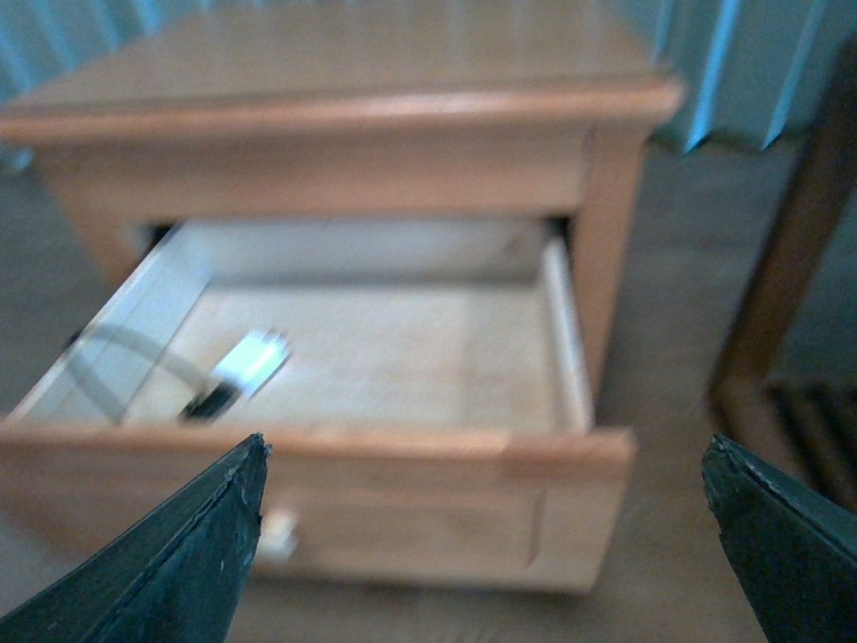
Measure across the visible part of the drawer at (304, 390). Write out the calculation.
True size ≈ 34.9 cm
Edge pixels: (43, 378), (591, 405)
Size in the image = sqrt((591 - 43)^2 + (405 - 378)^2) = 549 px
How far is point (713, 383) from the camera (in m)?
0.759
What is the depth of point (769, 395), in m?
0.719
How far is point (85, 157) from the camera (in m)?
0.390
